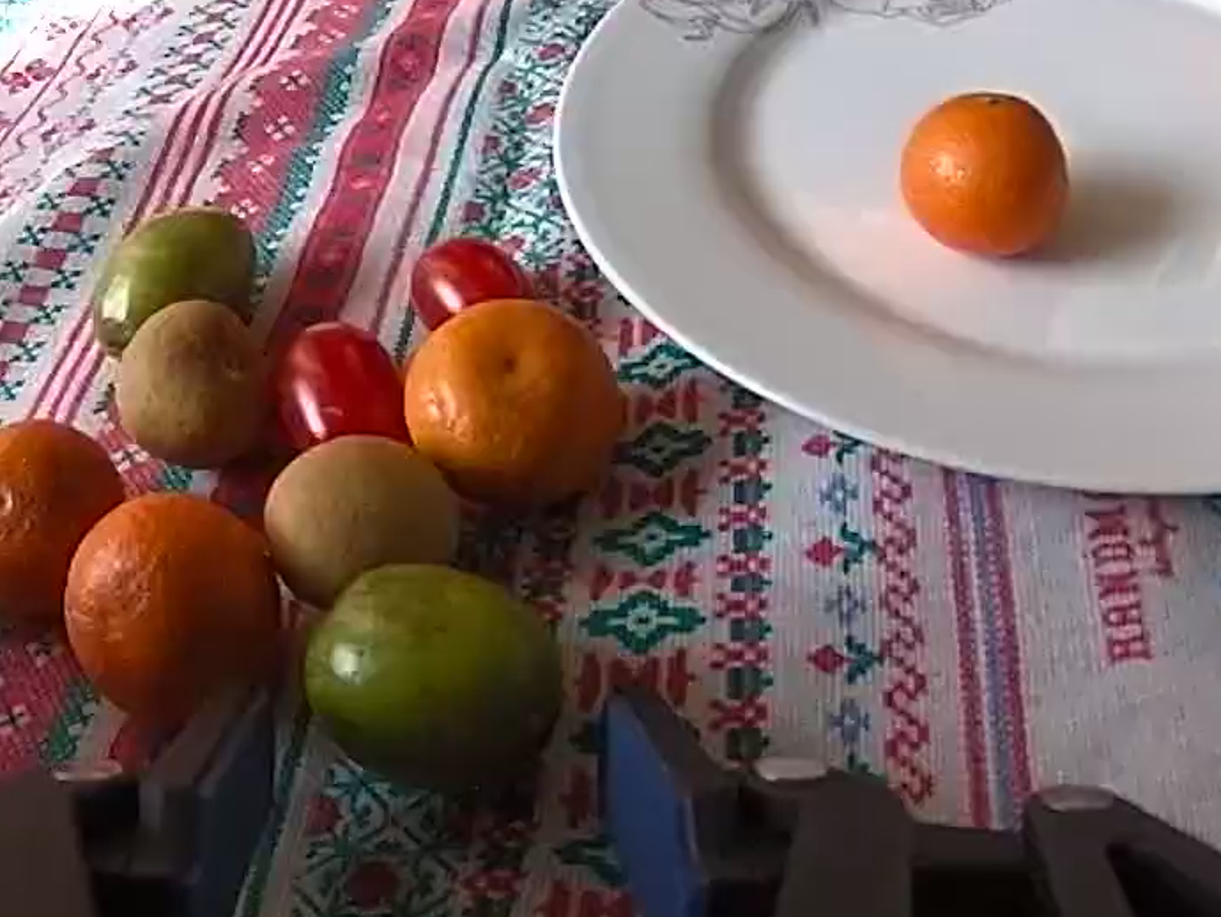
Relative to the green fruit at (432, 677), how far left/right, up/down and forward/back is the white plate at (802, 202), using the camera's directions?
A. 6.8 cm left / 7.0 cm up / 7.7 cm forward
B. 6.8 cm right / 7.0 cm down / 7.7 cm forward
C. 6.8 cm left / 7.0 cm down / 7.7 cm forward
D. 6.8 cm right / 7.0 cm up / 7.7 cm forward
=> D
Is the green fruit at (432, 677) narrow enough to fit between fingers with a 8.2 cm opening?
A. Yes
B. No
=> A
